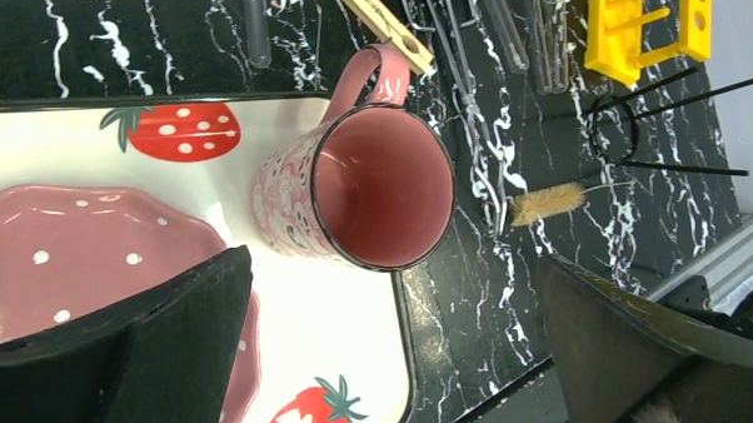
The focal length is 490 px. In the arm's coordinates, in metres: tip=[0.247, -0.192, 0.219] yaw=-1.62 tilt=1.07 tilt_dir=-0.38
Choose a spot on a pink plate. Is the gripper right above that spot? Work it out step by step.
Pink plate: at (81, 249)
Going straight down, the gripper lands at: (237, 256)
Error right in the image ≈ -0.088 m
Error up in the image ≈ 0.004 m
Image right, in the arm's axes = (cos(yaw), sin(yaw)) = (cos(-1.62), sin(-1.62)) = (-0.049, -0.999)
Image up, in the arm's axes = (-sin(yaw), cos(yaw)) = (0.999, -0.049)
Move = error right * image right + error up * image up = -0.088 * (-0.049, -0.999) + 0.004 * (0.999, -0.049) = (0.008, 0.088) m
New position = tip + move = (0.247, -0.192) + (0.008, 0.088) = (0.255, -0.104) m
Length of the move = sqrt(0.008^2 + 0.088^2) = 0.088 m
Lined up (within 0.02 m)? 0.088 >= 0.02, so no
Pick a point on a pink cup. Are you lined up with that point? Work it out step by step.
Pink cup: at (359, 193)
Going straight down, the gripper lands at: (237, 256)
Error right in the image ≈ 0.079 m
Error up in the image ≈ 0.047 m
Image right, in the arm's axes = (cos(yaw), sin(yaw)) = (cos(-1.62), sin(-1.62)) = (-0.049, -0.999)
Image up, in the arm's axes = (-sin(yaw), cos(yaw)) = (0.999, -0.049)
Move = error right * image right + error up * image up = 0.079 * (-0.049, -0.999) + 0.047 * (0.999, -0.049) = (0.043, -0.081) m
New position = tip + move = (0.247, -0.192) + (0.043, -0.081) = (0.290, -0.273) m
Length of the move = sqrt(0.043^2 + (-0.081)^2) = 0.092 m
Lined up (within 0.02 m)? 0.092 >= 0.02, so no
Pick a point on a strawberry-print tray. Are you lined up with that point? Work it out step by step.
Strawberry-print tray: at (332, 397)
Going straight down, the gripper lands at: (237, 256)
Error right in the image ≈ 0.070 m
Error up in the image ≈ -0.100 m
Image right, in the arm's axes = (cos(yaw), sin(yaw)) = (cos(-1.62), sin(-1.62)) = (-0.049, -0.999)
Image up, in the arm's axes = (-sin(yaw), cos(yaw)) = (0.999, -0.049)
Move = error right * image right + error up * image up = 0.070 * (-0.049, -0.999) + (-0.100) * (0.999, -0.049) = (-0.103, -0.065) m
New position = tip + move = (0.247, -0.192) + (-0.103, -0.065) = (0.144, -0.257) m
Length of the move = sqrt((-0.103)^2 + (-0.065)^2) = 0.122 m
Lined up (within 0.02 m)? 0.122 >= 0.02, so no
